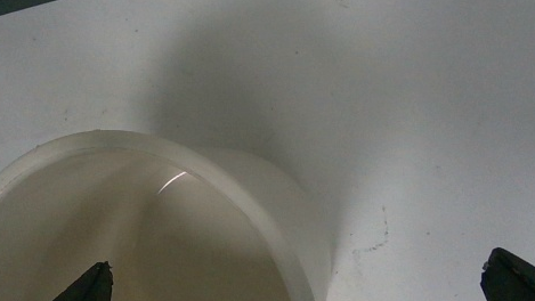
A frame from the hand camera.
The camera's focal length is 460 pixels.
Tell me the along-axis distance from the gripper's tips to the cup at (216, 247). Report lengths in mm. Approximately 71 mm.
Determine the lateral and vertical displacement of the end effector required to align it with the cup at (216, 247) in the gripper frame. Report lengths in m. Shift 0.019 m to the left and 0.057 m down.
